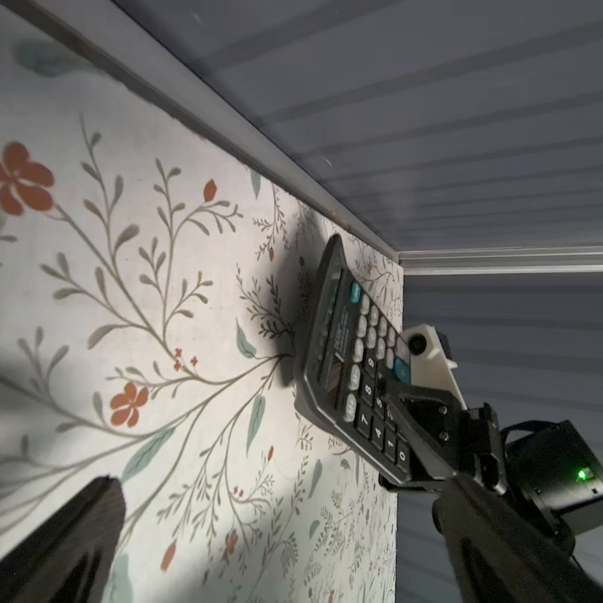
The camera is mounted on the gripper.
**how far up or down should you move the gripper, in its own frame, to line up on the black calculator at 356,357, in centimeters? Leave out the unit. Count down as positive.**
4.4

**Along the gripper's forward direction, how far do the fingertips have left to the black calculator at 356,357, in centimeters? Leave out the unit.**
12.2

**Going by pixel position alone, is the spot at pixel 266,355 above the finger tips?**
yes

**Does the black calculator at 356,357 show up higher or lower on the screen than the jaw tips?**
higher

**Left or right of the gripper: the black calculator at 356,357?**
right

